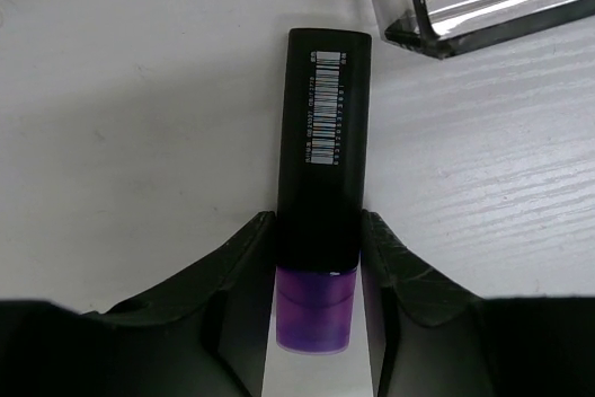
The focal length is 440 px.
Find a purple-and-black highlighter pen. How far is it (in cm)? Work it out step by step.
Location: (323, 141)
Opposite edges: (311, 353), (330, 29)
Apparent span = √((330 − 311)² + (353 − 29)²) = 325 px
Physical span ≈ 10.1 cm
Depth = focal length × physical span ÷ apparent span = 440 × 10.1 ÷ 325 = 13.7 cm
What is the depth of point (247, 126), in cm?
14.1
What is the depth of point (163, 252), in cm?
15.5
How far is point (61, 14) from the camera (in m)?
0.13
